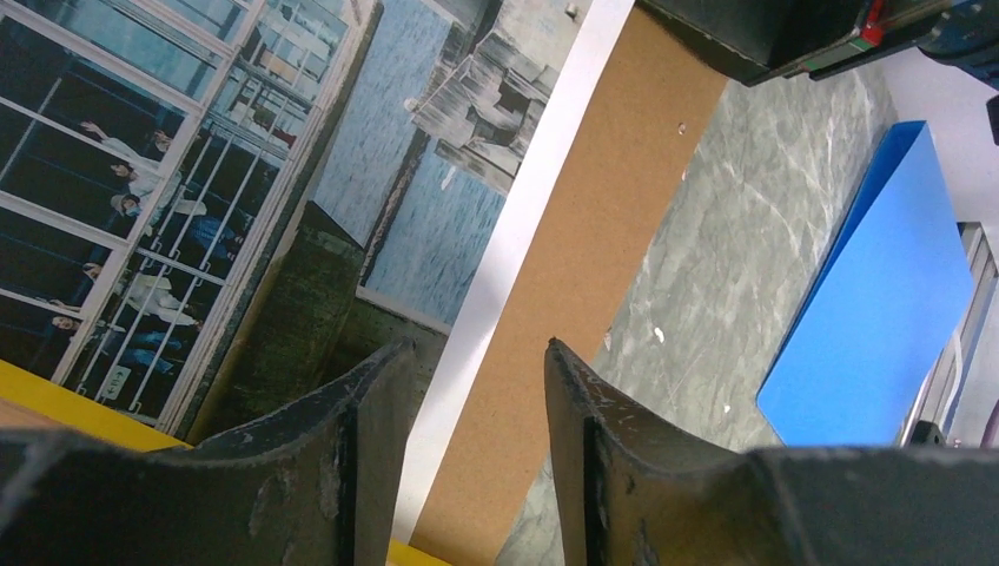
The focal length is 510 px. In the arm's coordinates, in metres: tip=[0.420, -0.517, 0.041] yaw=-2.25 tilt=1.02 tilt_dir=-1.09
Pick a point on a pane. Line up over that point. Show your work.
Pane: pixel (160, 44)
Spot straight below the gripper: (451, 340)
Error right in the image ≈ -0.080 m
Error up in the image ≈ 0.073 m
Image right, in the arm's axes = (cos(yaw), sin(yaw)) = (cos(-2.25), sin(-2.25)) = (-0.628, -0.778)
Image up, in the arm's axes = (-sin(yaw), cos(yaw)) = (0.778, -0.628)
Move = error right × image right + error up × image up = -0.080 × (-0.628, -0.778) + 0.073 × (0.778, -0.628) = (0.107, 0.016) m
Goal = tip + move = (0.420, -0.517) + (0.107, 0.016) = (0.527, -0.501) m
Length of the move = √(0.107² + 0.016²) = 0.108 m
Lined up to begin with (within 0.02 m)? 0.108 ≥ 0.02, so no
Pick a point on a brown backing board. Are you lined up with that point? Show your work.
Brown backing board: pixel (656, 93)
Spot straight below the gripper: (451, 340)
Error right in the image ≈ 0.090 m
Error up in the image ≈ 0.098 m
Image right, in the arm's axes = (cos(yaw), sin(yaw)) = (cos(-2.25), sin(-2.25)) = (-0.628, -0.778)
Image up, in the arm's axes = (-sin(yaw), cos(yaw)) = (0.778, -0.628)
Move = error right × image right + error up × image up = 0.090 × (-0.628, -0.778) + 0.098 × (0.778, -0.628) = (0.020, -0.132) m
Goal = tip + move = (0.420, -0.517) + (0.020, -0.132) = (0.440, -0.649) m
Length of the move = √(0.020² + (-0.132)²) = 0.134 m
Lined up (within 0.02 m)? 0.134 ≥ 0.02, so no
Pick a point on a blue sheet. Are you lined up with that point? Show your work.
Blue sheet: pixel (890, 295)
Spot straight below the gripper: (451, 340)
Error right in the image ≈ 0.320 m
Error up in the image ≈ 0.017 m
Image right, in the arm's axes = (cos(yaw), sin(yaw)) = (cos(-2.25), sin(-2.25)) = (-0.628, -0.778)
Image up, in the arm's axes = (-sin(yaw), cos(yaw)) = (0.778, -0.628)
Move = error right × image right + error up × image up = 0.320 × (-0.628, -0.778) + 0.017 × (0.778, -0.628) = (-0.188, -0.260) m
Goal = tip + move = (0.420, -0.517) + (-0.188, -0.260) = (0.232, -0.777) m
Length of the move = √((-0.188)² + (-0.260)²) = 0.321 m
Lined up (within 0.02 m)? 0.321 ≥ 0.02, so no
